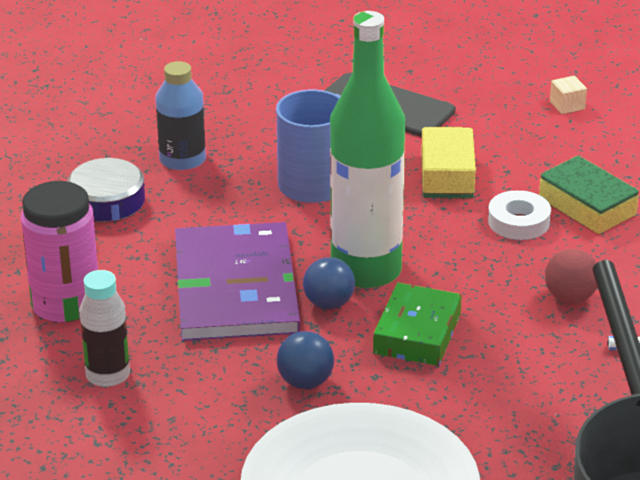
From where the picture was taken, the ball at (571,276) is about 6.5ft away.
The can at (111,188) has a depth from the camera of 7.0ft.
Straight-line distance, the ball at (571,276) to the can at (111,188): 1.7ft.
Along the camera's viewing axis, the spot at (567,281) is 6.5ft out.
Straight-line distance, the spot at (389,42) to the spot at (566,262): 1.9ft.
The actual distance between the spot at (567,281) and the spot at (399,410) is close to 0.8ft.
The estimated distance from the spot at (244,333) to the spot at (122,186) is 0.9ft.
